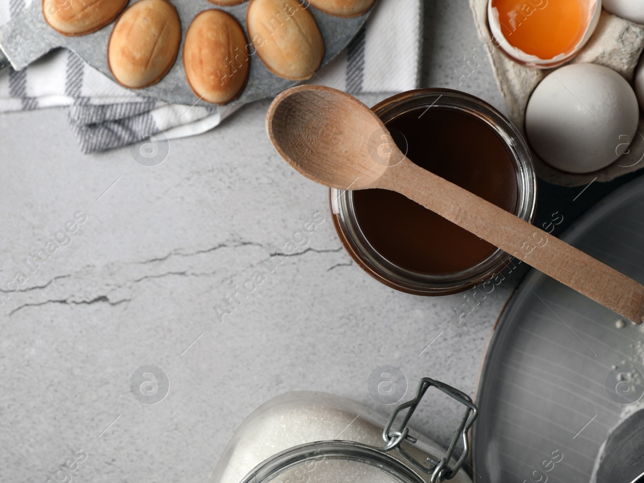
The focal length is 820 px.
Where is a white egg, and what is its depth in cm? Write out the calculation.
Position in the image: (582, 117)
Endpoints: (533, 148), (630, 87)
Size in pixels = sqrt((630 - 533)^2 + (148 - 87)^2) = 115 px
True size ≈ 4.8 cm
Distance = focal length * true size / size in pixels = 820 * 4.8 / 115 = 34.2 cm
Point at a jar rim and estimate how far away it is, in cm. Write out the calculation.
Position in the image: (495, 255)
Endpoints: (389, 284), (490, 105)
Size in pixels = sqrt((490 - 389)^2 + (284 - 105)^2) = 206 px
True size ≈ 8.5 cm
Distance = focal length * true size / size in pixels = 820 * 8.5 / 206 = 33.8 cm
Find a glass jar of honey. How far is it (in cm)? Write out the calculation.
Position in the image: (456, 160)
Endpoints: (388, 284), (487, 103)
Size in pixels = sqrt((487 - 388)^2 + (284 - 103)^2) = 206 px
True size ≈ 8.6 cm
Distance = focal length * true size / size in pixels = 820 * 8.6 / 206 = 34.2 cm
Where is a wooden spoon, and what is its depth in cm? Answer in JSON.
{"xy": [380, 165], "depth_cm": 31.6}
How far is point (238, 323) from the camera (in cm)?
39.3
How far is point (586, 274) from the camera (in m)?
0.308
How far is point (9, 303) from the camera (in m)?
0.397
